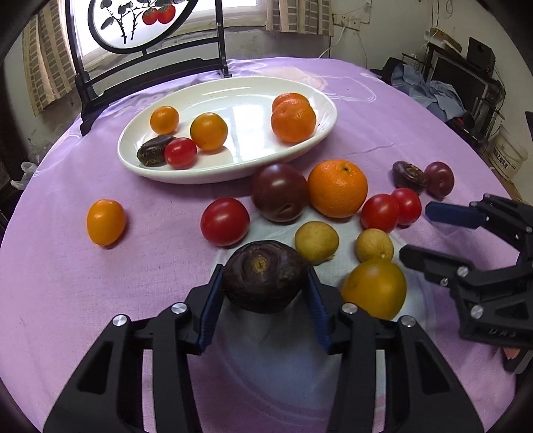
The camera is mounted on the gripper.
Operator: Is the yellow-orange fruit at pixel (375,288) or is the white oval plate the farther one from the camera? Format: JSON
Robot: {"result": "white oval plate"}
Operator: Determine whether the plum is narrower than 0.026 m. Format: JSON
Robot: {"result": false}
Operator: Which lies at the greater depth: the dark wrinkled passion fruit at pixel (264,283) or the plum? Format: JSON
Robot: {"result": "plum"}
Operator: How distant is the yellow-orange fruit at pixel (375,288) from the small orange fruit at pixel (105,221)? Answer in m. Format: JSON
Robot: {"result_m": 0.182}
